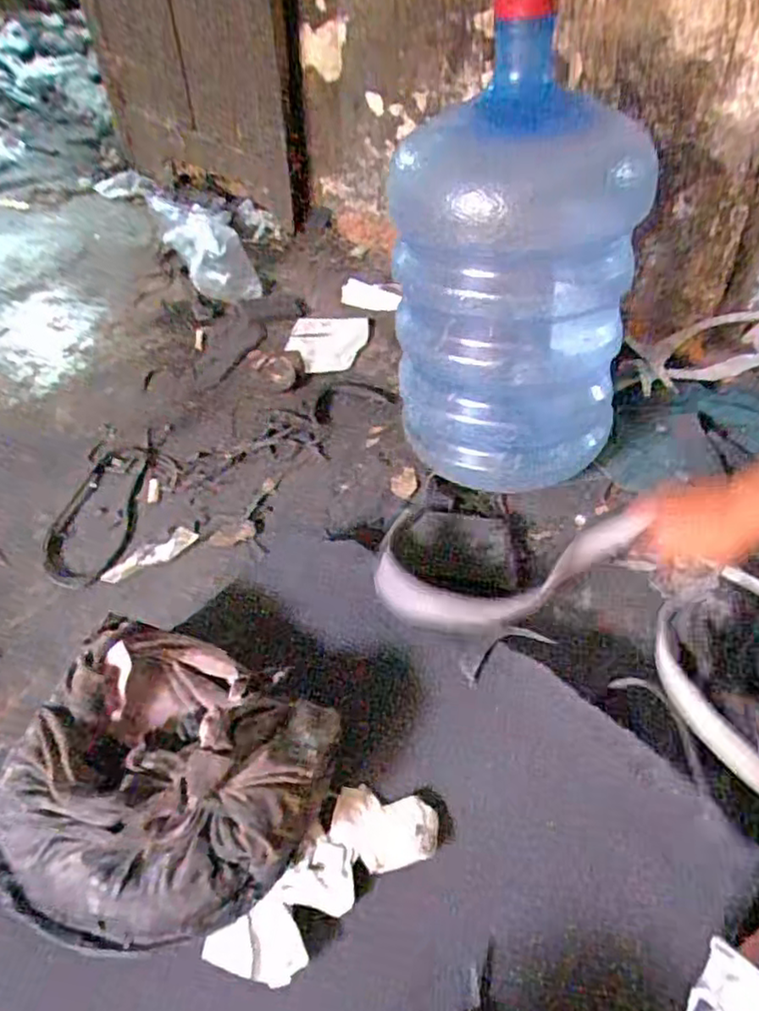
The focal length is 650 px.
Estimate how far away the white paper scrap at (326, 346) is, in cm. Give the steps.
Edge pixels: (285, 345), (366, 345)
Actual span ≈ 14.0 cm
Span in pixels = 366 - 285 = 81 px
Depth = focal length * actual span / span in pixels = 650 * 14.0 / 81 = 112.3 cm
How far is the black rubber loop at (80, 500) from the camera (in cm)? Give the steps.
Edge pixels: (153, 446), (57, 582)
Actual span ≈ 21.0 cm
Span in pixels = sqrt((153 - 57)^2 + (582 - 446)^2) = 166 px
Depth = focal length * actual span / span in pixels = 650 * 21.0 / 166 = 82.2 cm
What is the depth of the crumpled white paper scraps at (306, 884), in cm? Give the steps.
Edge pixels: (418, 793), (247, 980)
Actual span ≈ 18.6 cm
Span in pixels = sqrt((418 - 247)^2 + (980 - 793)^2) = 253 px
Depth = focal length * actual span / span in pixels = 650 * 18.6 / 253 = 47.8 cm
